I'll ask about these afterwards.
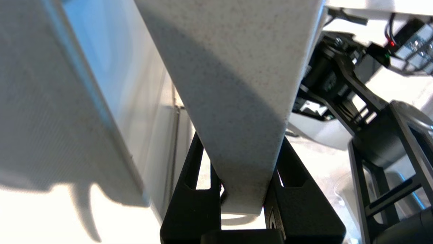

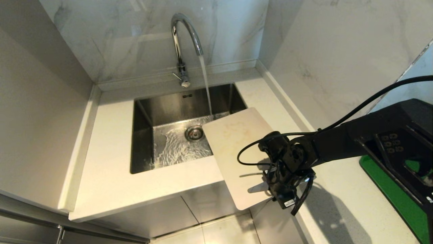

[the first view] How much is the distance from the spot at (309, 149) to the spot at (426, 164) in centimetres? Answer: 96.6 centimetres
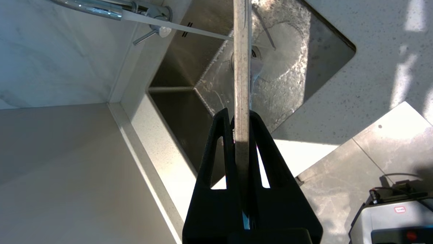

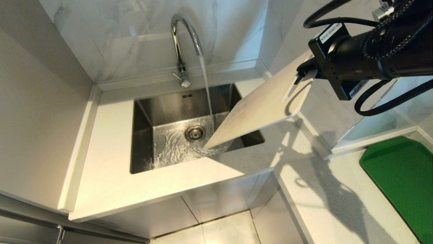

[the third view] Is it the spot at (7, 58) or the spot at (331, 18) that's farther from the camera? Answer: the spot at (7, 58)
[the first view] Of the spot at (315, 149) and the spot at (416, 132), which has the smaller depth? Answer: the spot at (416, 132)
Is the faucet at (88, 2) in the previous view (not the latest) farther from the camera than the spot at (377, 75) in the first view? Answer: no
